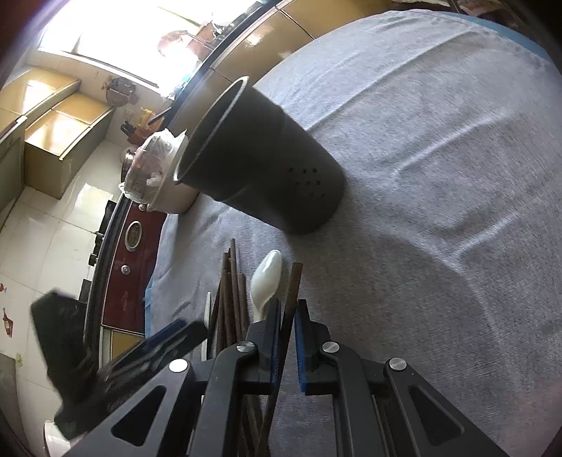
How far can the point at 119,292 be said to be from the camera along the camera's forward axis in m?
0.441

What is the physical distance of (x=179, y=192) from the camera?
0.386m

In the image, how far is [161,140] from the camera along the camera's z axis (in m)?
0.359

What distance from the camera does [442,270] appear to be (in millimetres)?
88

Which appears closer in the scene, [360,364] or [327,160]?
[360,364]

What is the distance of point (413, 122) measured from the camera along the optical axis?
0.421ft

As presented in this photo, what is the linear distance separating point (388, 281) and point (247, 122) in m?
0.113

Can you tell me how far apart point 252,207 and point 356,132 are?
11.3 cm

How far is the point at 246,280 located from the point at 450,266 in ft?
0.553

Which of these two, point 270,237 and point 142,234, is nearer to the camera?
point 270,237

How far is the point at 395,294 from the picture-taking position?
0.103 meters

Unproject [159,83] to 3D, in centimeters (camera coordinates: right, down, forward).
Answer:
(-89.7, -109.8, 115.7)

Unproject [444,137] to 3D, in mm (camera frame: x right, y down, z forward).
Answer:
(109, -65, 107)

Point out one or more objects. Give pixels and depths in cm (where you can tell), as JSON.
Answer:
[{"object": "single chopstick", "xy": [293, 285]}, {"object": "cup", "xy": [267, 157], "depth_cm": 11.2}, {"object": "dark red appliance", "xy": [128, 267], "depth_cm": 50.3}]

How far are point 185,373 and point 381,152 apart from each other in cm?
17.3

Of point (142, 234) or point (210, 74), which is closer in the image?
point (142, 234)

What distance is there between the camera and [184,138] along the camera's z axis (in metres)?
0.378

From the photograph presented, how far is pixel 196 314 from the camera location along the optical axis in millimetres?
254
